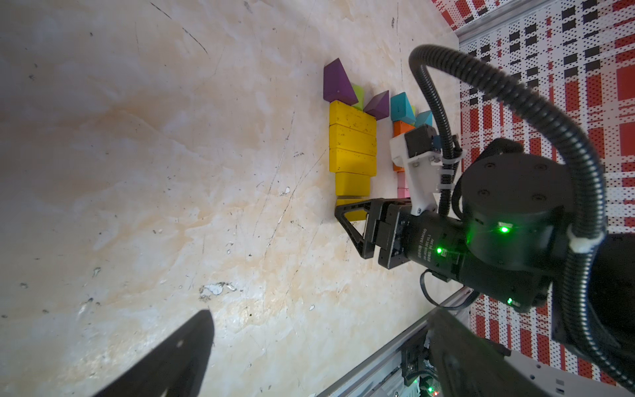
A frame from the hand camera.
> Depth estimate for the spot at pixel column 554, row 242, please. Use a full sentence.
The spot at pixel column 554, row 242 is at a depth of 135 millimetres.
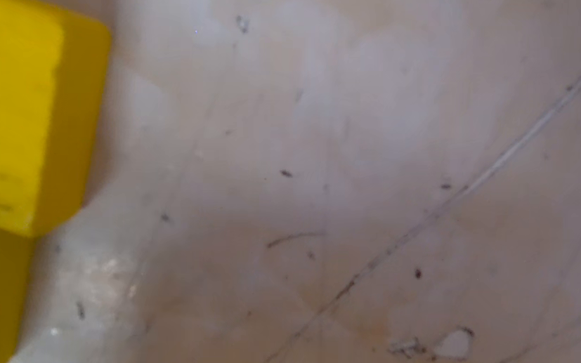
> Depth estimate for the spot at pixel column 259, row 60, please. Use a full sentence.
The spot at pixel column 259, row 60 is at a depth of 81 millimetres.
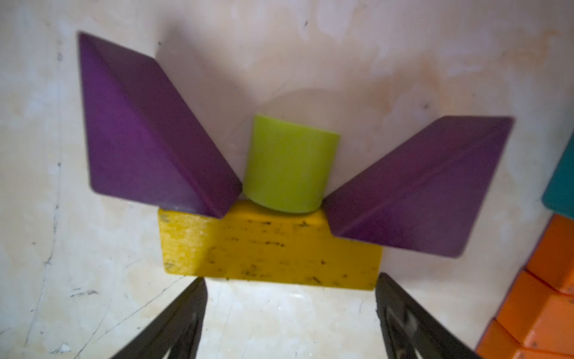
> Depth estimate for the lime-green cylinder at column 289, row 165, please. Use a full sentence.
The lime-green cylinder at column 289, row 165 is at a depth of 70 millimetres.
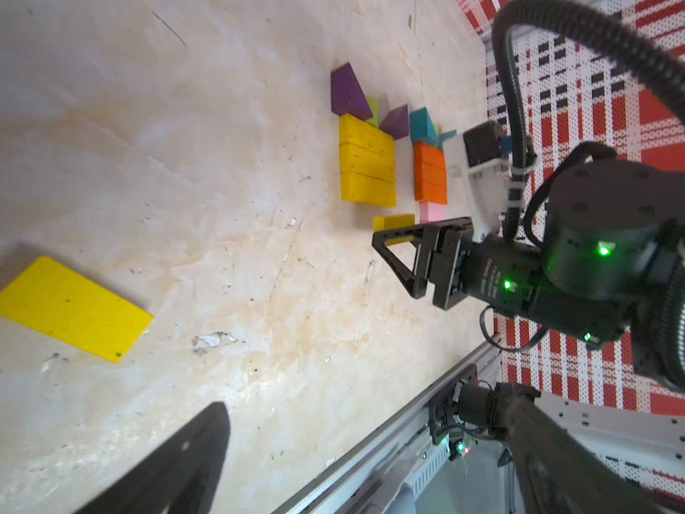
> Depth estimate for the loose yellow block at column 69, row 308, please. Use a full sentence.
The loose yellow block at column 69, row 308 is at a depth of 168 millimetres.
